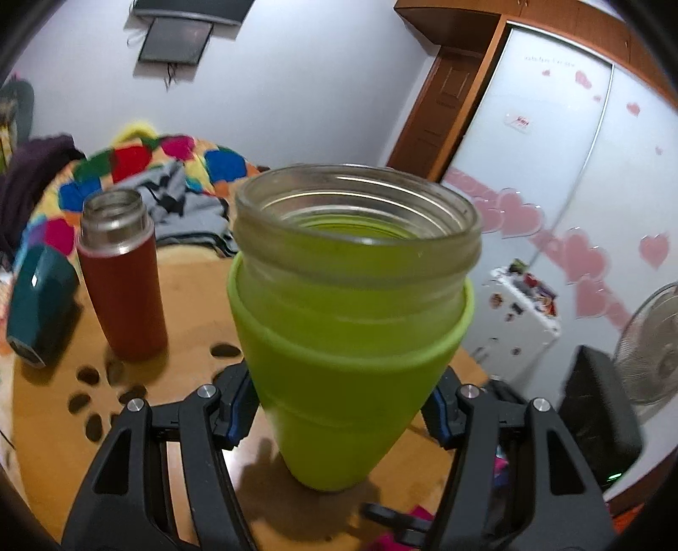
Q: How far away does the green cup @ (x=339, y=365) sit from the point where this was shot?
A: About 4.2 cm.
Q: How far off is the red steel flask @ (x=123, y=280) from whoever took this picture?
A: It's roughly 11.7 cm from the lens.
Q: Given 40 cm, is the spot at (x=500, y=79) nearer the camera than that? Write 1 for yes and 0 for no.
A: 0
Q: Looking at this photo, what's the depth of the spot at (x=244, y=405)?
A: About 7.6 cm.
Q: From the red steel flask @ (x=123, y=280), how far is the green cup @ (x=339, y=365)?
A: It comes to 15.0 cm.
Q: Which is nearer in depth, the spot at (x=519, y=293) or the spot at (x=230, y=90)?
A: Pretty sure it's the spot at (x=519, y=293).
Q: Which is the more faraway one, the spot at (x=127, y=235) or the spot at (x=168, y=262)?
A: The spot at (x=168, y=262) is deeper.
